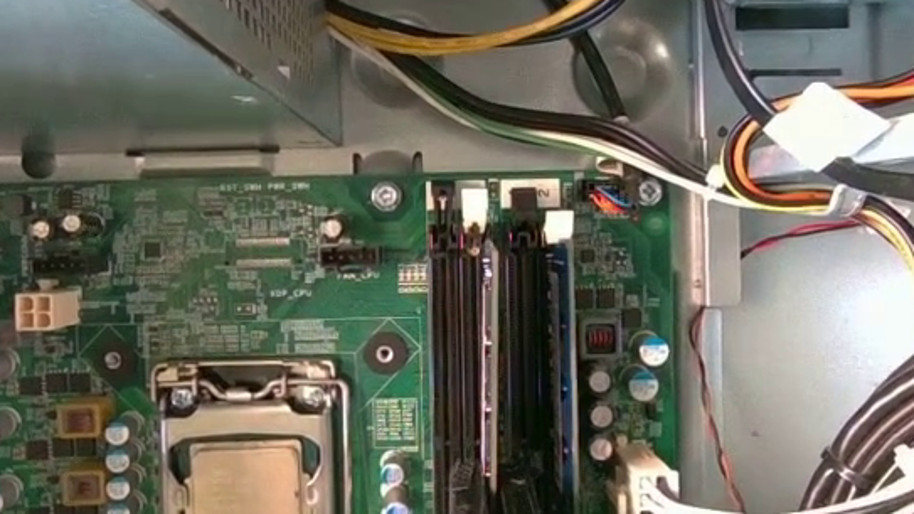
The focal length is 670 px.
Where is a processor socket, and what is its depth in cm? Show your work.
Position in the image: (246, 489)
Edge pixels: (161, 483), (349, 471)
Apparent size = sqrt((349 - 161)**2 + (483 - 471)**2) = 188 px
True size ~ 5.1 cm
Distance = focal length * true size / apparent size = 670 * 5.1 / 188 = 18.2 cm
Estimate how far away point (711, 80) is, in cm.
19.3
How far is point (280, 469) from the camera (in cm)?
17.9
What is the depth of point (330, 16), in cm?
17.1
